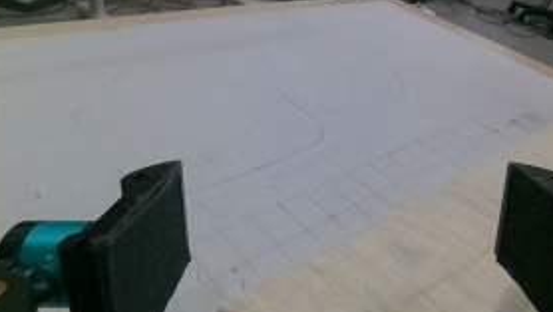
point column 474, row 136 observed depth = 34.4 centimeters
depth diff point column 122, row 20 - point column 359, row 173 = 14.6 centimeters
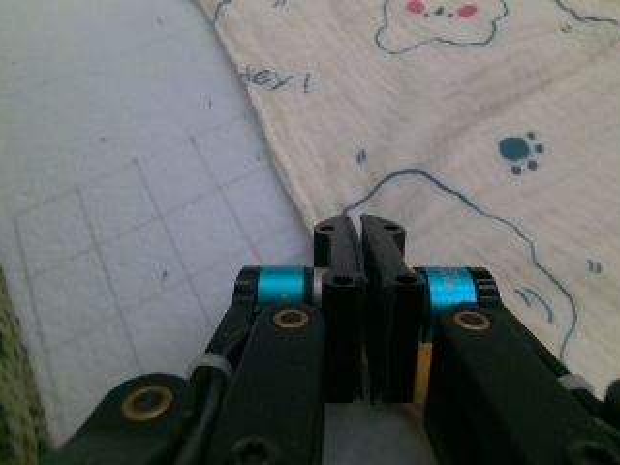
point column 2, row 316 observed depth = 10.8 centimeters
depth diff point column 508, row 212 - point column 394, row 330 = 5.0 centimeters
